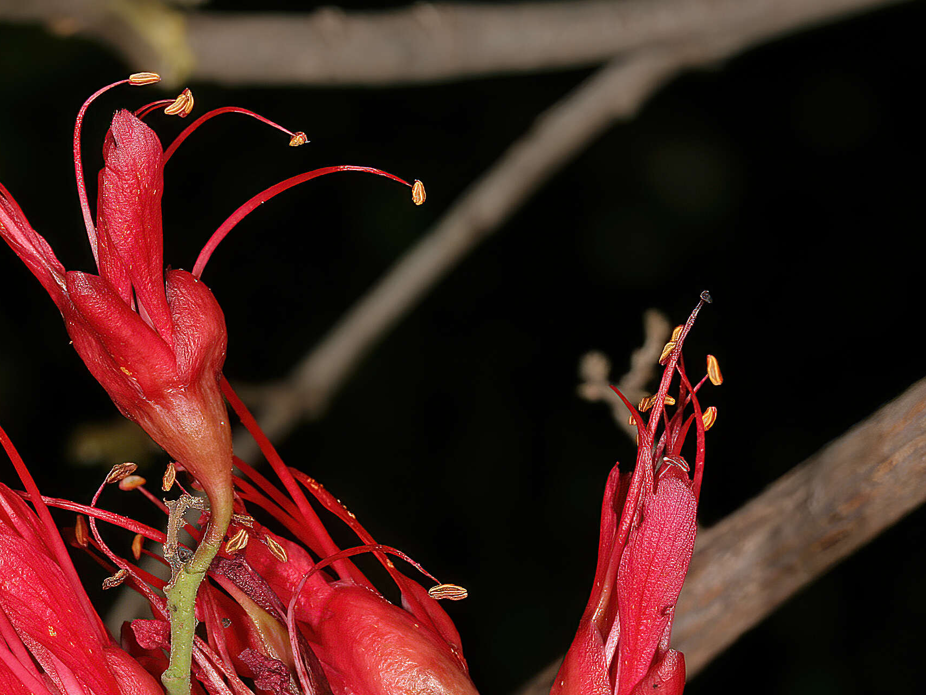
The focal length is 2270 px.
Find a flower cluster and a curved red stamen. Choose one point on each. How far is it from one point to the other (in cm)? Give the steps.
Flower cluster: at (226, 668), depth: about 15.3 cm
Curved red stamen: at (272, 193), depth: about 15.2 cm
Difference in the image plane: about 3.2 cm
Depth difference = 15.3 - 15.2 = 0.1 cm
Distance = sqrt(difference in the image plane^2 + depth difference^2) = sqrt(3.2^2 + 0.1^2) = 3.2 cm
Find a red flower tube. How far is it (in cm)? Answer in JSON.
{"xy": [630, 628], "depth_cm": 14.9}
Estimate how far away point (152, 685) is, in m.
0.147
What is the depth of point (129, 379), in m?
0.142
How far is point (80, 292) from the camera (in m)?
0.139
